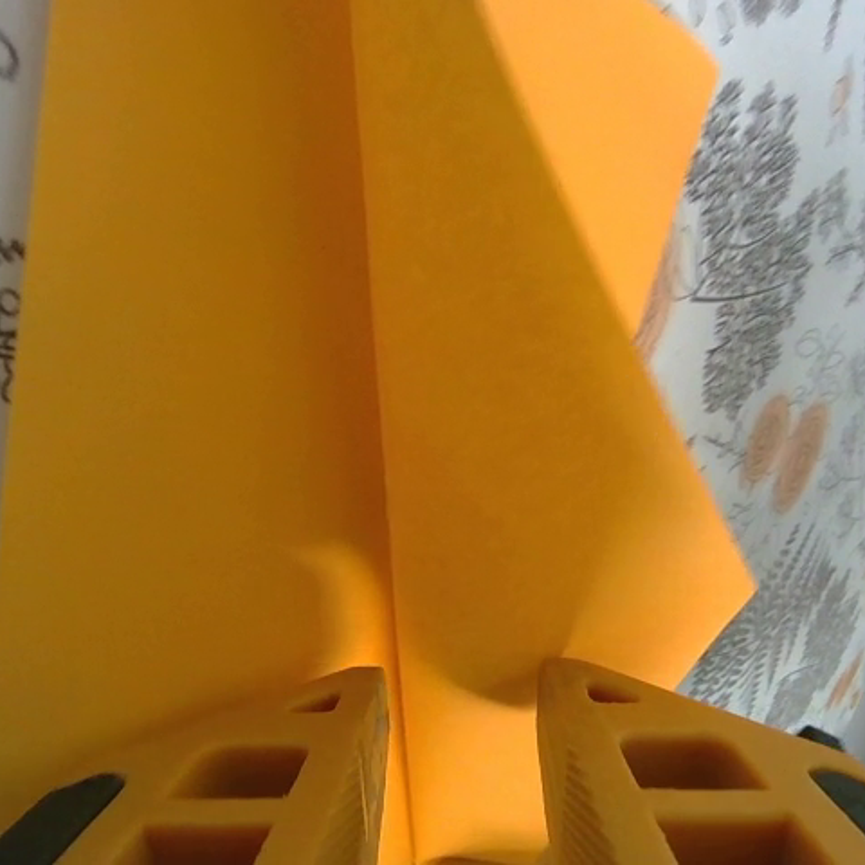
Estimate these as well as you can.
Prompt: Is the arm lined up on the paper located at (341, 262), give or take 1.2 inches? (yes/no)
Response: no

Prompt: How much farther forward along the approach axis is the paper located at (341, 262) than the fingertips, in inches?
Response: 0.4 inches

